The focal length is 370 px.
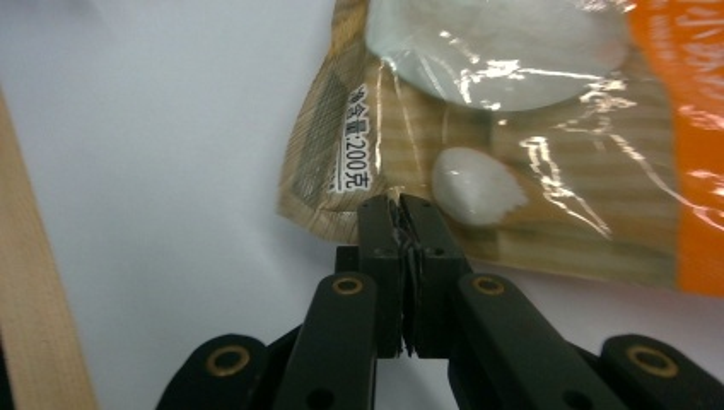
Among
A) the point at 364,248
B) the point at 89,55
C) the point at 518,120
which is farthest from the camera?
the point at 89,55

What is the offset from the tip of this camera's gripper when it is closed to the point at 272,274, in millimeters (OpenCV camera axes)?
(-38, 16, 10)

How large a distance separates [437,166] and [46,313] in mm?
131

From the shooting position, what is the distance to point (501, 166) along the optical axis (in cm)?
10.3

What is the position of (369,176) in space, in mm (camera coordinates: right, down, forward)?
(2, -8, 110)

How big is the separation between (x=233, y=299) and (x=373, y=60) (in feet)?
0.289

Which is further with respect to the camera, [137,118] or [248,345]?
[137,118]

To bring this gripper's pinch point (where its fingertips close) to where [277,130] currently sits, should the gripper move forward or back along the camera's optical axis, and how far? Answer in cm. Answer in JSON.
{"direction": "forward", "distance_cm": 3.2}

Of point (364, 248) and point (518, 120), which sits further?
point (518, 120)

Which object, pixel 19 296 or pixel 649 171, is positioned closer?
pixel 649 171

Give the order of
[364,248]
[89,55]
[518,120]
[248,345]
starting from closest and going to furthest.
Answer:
[248,345] < [364,248] < [518,120] < [89,55]

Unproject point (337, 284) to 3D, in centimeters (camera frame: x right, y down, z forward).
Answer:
(-0.5, 1.5, 7.2)

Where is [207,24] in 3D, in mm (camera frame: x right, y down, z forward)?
(-70, -82, 168)

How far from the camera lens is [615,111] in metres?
0.100

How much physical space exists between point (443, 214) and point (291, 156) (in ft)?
0.156

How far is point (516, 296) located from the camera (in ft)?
0.217

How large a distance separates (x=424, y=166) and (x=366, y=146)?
0.019m

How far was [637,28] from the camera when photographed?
0.120 meters

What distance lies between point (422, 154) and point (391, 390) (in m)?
0.070

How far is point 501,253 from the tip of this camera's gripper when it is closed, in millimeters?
32

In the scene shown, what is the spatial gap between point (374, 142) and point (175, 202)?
0.076 metres

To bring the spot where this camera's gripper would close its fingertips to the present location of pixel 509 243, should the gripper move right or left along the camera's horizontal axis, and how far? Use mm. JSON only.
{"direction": "right", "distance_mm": 31}

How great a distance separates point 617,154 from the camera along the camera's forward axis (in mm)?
96

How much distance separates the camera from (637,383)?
0.165 feet

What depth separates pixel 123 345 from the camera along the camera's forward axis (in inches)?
4.47

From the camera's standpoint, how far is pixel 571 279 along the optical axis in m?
0.117

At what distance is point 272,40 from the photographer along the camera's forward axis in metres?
0.164
